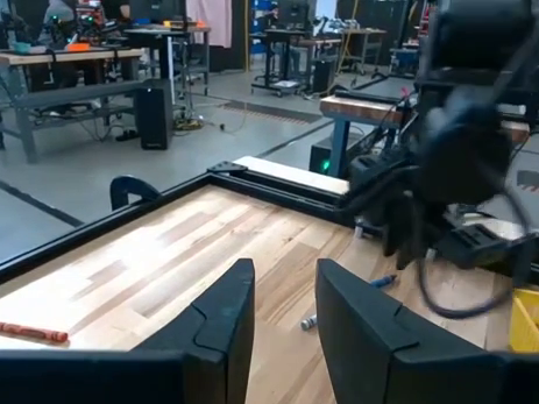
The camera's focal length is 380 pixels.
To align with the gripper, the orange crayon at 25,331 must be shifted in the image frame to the right.
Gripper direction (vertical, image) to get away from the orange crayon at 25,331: up.
